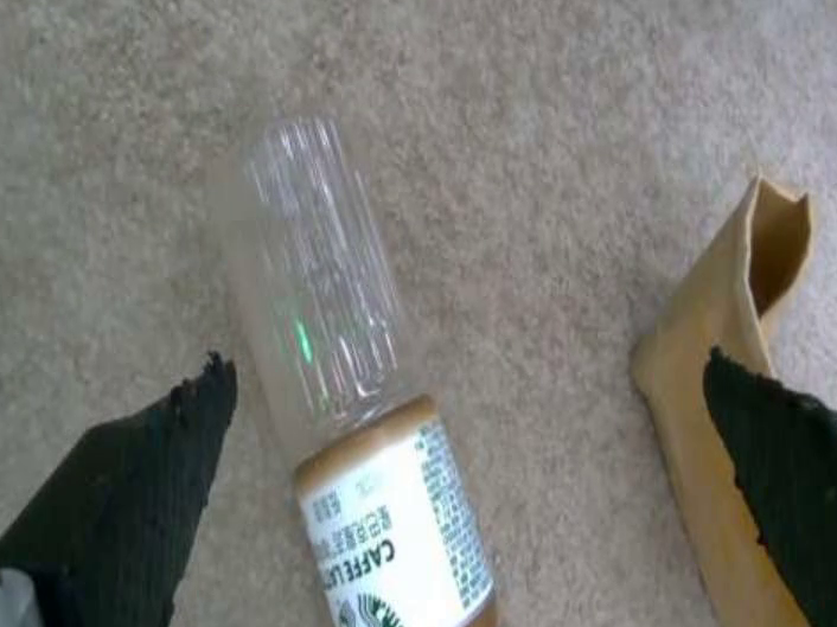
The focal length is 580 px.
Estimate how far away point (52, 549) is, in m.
0.07
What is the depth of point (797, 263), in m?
0.24
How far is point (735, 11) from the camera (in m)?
0.37
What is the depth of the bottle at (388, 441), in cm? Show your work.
Real size ≈ 4.7 cm
Edge pixels: (295, 469), (442, 425)
Size in the image = √((442 − 295)² + (469 − 425)²) = 153 px
Depth = focal length × real size ÷ size in the image = 580 × 4.7 ÷ 153 = 17.8 cm
